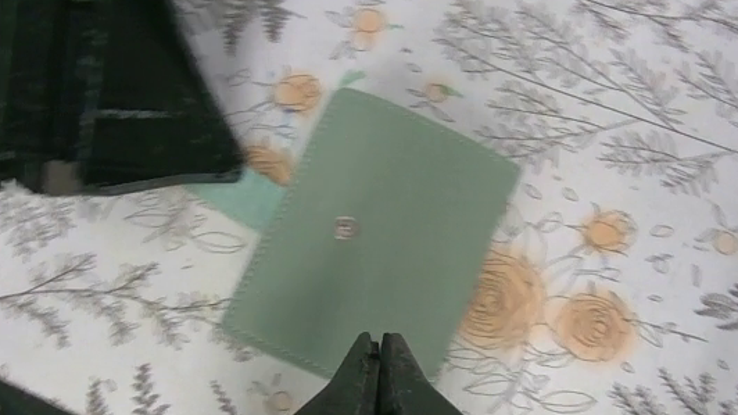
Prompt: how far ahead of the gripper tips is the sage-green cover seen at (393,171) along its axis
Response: 9.5 centimetres

